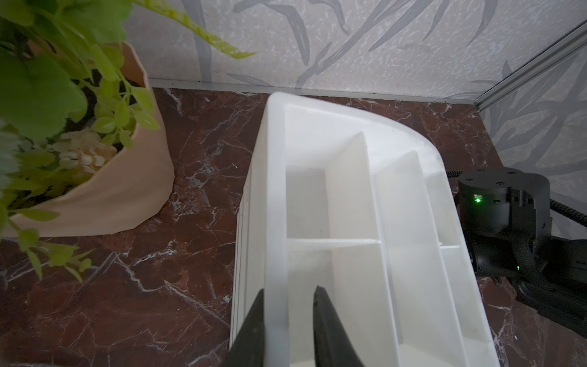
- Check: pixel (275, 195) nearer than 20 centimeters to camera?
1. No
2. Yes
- 2. Yes
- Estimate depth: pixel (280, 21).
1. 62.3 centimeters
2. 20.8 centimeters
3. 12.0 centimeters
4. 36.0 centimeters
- 4. 36.0 centimeters
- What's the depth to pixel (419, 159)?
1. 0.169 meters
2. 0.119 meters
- 1. 0.169 meters
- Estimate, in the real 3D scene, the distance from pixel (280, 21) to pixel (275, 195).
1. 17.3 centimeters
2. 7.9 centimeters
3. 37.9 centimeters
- 3. 37.9 centimeters
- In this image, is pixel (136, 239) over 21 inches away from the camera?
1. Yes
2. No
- 2. No
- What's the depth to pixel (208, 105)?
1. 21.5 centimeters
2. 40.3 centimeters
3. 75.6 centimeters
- 2. 40.3 centimeters
